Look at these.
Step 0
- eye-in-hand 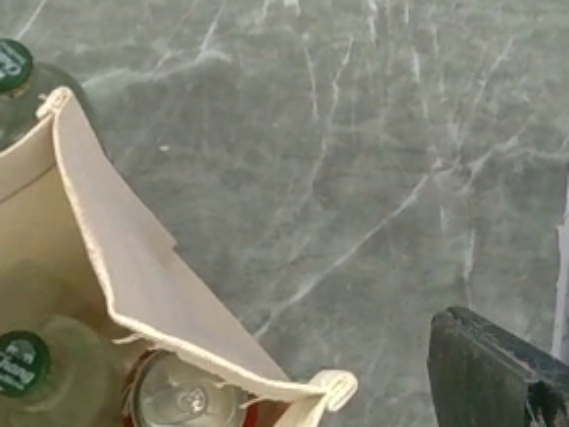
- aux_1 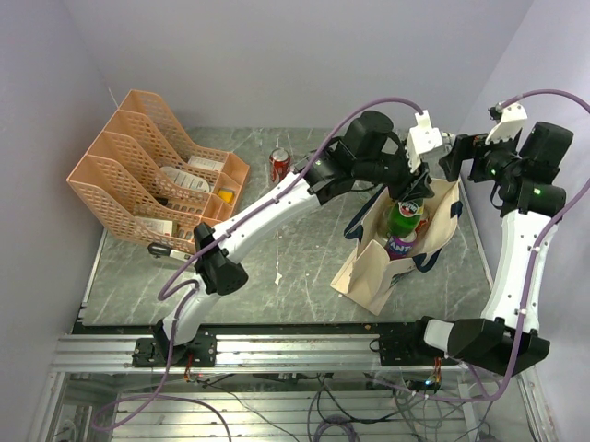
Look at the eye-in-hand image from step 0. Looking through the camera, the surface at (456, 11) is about five hundred seventy-three millimetres away.
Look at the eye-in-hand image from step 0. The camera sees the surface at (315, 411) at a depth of two hundred twenty-nine millimetres.
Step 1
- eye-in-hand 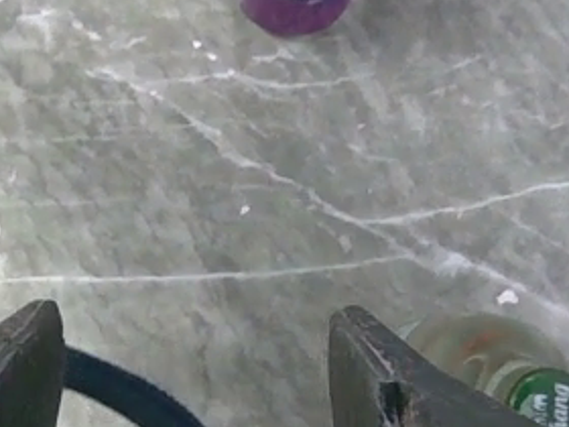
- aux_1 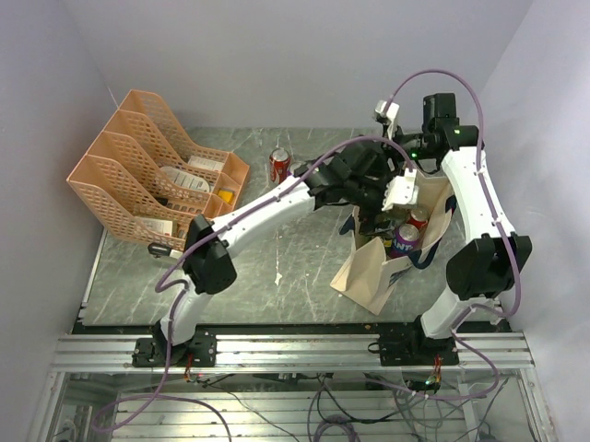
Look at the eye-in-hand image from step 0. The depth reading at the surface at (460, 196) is five hundred thirty millimetres.
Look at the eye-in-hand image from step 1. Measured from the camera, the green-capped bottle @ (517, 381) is two hundred forty-four millimetres away.
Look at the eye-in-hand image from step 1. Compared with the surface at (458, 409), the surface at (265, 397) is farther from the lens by three hundred seven millimetres.
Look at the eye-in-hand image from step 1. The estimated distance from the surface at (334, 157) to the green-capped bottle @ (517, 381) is two hundred millimetres.
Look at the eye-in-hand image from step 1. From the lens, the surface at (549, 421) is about two hundred thirty-nine millimetres away.
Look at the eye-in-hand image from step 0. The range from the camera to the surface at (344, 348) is four hundred ninety-four millimetres.
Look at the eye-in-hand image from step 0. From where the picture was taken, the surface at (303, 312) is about four hundred ninety-nine millimetres away.
